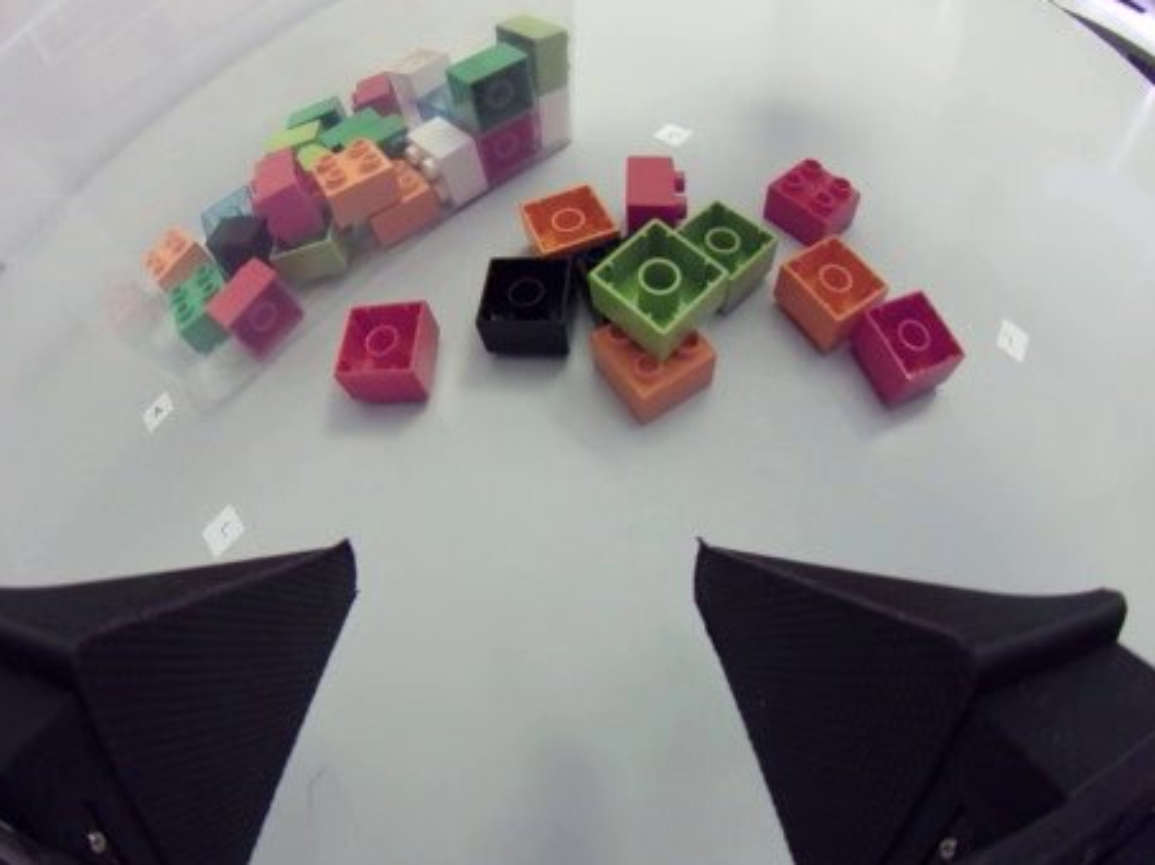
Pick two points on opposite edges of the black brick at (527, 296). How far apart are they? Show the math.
True size ≈ 3.8 cm
Edge pixels: (527, 258), (527, 357)
Size in the image = 357 − 258 = 99 px
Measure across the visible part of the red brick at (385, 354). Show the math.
True size ≈ 3.8 cm
Edge pixels: (385, 304), (385, 403)
Size in the image = 403 − 304 = 99 px
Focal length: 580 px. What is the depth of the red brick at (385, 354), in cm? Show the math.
Depth = focal length × true size ÷ size in the image = 580 × 3.8 ÷ 99 = 22.3 cm
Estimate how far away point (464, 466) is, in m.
0.202
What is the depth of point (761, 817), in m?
0.130
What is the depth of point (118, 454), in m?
0.237
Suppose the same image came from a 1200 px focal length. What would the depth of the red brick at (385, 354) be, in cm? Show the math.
Depth = focal length × true size ÷ size in the image = 1200 × 3.8 ÷ 99 = 46.1 cm
